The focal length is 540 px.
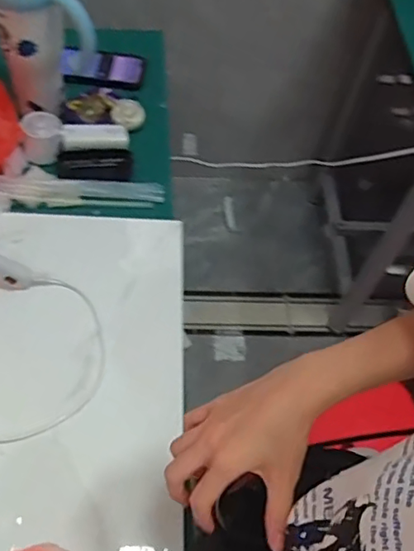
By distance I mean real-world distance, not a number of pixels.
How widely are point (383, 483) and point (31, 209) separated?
619mm

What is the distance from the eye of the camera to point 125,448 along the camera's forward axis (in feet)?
1.950

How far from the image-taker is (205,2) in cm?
142.6

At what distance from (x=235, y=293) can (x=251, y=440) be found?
49.31 inches

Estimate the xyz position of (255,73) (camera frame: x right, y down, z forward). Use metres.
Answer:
(0.126, -0.561, 1.629)

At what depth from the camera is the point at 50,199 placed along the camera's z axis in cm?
76.8

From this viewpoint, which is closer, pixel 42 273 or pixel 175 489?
pixel 175 489

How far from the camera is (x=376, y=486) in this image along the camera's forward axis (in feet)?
0.930

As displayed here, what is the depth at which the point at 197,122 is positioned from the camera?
5.840ft

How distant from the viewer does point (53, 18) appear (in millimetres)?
727

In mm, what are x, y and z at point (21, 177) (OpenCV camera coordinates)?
(-267, -137, 769)

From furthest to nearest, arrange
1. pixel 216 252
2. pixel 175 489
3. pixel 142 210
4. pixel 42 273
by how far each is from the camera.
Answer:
1. pixel 216 252
2. pixel 142 210
3. pixel 42 273
4. pixel 175 489

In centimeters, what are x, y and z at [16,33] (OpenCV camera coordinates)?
(-25.7, -31.8, 73.4)

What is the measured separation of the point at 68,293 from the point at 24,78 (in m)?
0.337

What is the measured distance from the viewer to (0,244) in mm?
705

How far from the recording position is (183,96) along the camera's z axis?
170.2 centimetres

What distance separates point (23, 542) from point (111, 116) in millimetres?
622

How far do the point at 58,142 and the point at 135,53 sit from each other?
0.854ft

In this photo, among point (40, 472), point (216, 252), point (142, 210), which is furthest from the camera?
point (216, 252)

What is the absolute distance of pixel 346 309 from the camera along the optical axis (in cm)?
162.7

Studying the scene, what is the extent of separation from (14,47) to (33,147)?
0.430ft

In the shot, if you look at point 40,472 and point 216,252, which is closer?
point 40,472

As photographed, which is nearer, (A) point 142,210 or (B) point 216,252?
(A) point 142,210
